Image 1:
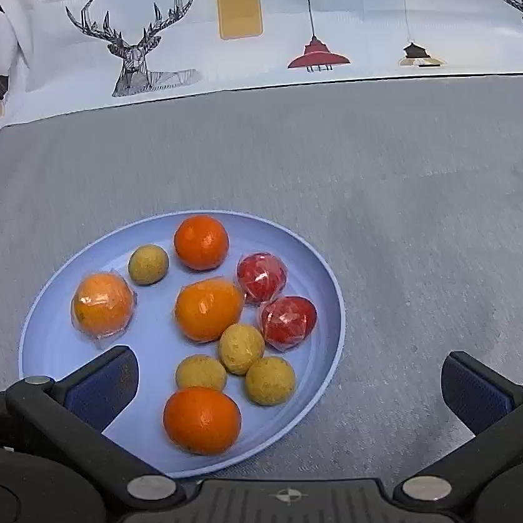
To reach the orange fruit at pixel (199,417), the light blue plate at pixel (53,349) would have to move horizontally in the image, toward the right.
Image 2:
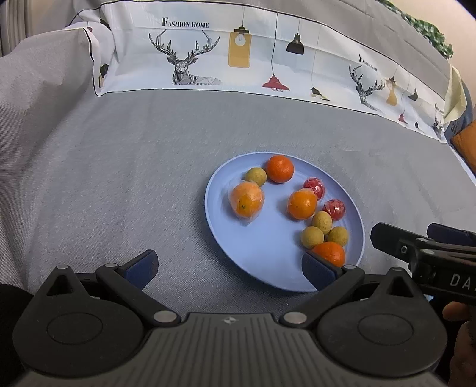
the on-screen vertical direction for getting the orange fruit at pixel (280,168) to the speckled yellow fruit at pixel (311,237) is down
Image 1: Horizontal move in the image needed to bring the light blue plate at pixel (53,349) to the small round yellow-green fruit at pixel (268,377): right.
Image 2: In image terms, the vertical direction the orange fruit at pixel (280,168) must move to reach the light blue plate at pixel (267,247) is down.
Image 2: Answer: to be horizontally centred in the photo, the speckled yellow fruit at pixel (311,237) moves left.
